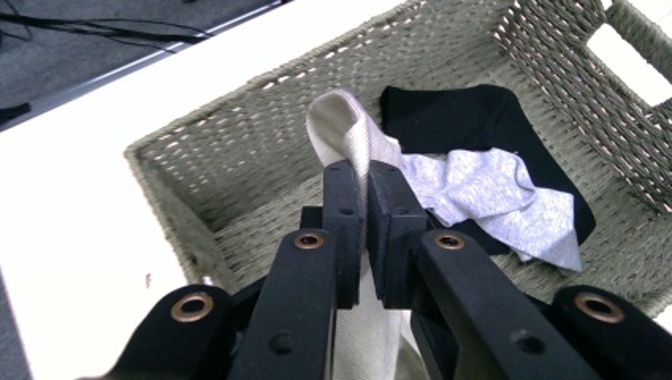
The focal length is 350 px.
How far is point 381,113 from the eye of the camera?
1.193 ft

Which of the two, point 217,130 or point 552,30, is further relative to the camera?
point 552,30

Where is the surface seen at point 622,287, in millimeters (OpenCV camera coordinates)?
(200, 68, 239)

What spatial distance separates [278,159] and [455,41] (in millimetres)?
223

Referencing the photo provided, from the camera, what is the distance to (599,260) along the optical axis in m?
0.318

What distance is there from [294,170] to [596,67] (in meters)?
0.299

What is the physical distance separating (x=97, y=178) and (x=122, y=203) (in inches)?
1.62

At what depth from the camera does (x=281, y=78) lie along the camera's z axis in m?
0.254

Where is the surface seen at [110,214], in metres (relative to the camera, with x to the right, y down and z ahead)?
(-0.221, 0.024, 0.333)

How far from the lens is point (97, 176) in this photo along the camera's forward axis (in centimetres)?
34.6

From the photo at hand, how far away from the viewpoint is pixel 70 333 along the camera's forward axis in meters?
0.299

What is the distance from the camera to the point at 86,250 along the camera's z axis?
32.2 centimetres

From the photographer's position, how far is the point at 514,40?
373 millimetres

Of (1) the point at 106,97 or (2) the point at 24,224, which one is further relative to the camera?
(1) the point at 106,97

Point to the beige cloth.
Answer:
(344, 130)

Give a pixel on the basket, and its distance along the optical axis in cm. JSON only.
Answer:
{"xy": [240, 167], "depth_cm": 32.2}

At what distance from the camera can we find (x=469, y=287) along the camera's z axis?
2.45 inches

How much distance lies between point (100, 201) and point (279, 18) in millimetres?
286

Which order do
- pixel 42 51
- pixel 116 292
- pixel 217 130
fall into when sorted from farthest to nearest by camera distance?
pixel 42 51
pixel 116 292
pixel 217 130
